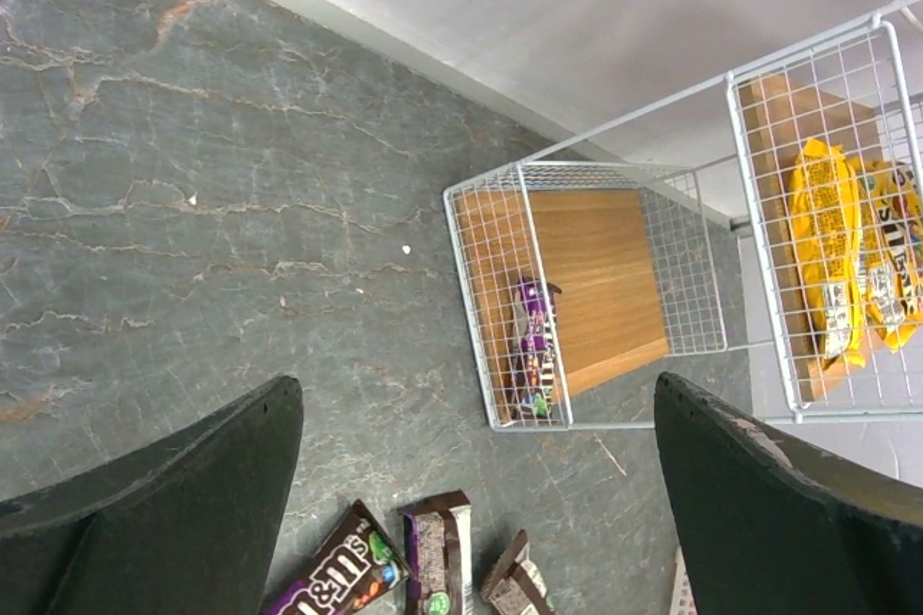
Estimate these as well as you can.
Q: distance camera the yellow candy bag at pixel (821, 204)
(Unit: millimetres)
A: 336
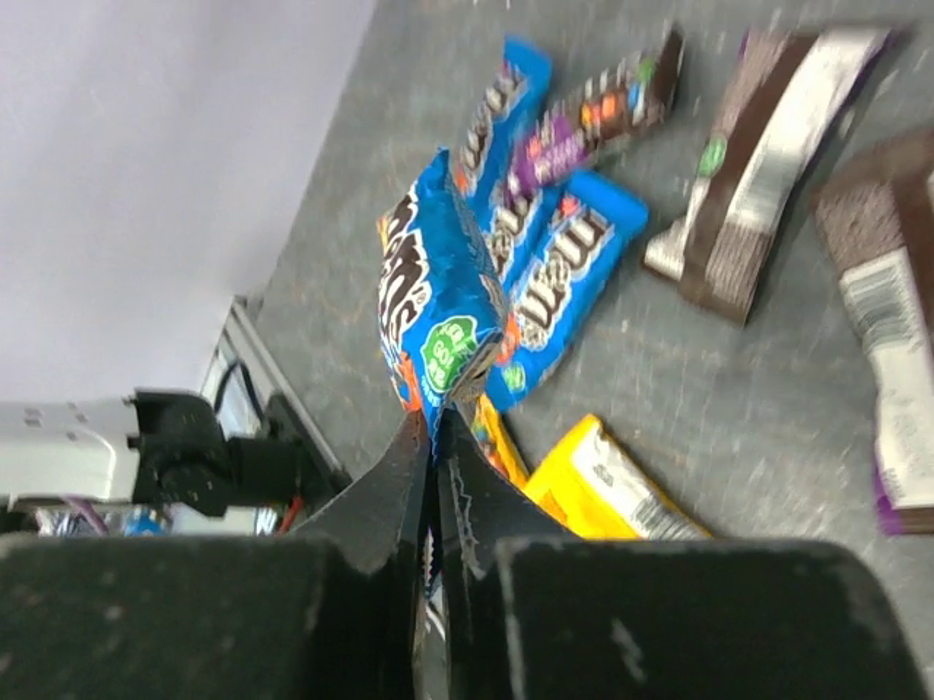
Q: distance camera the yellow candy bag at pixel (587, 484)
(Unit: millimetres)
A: 302
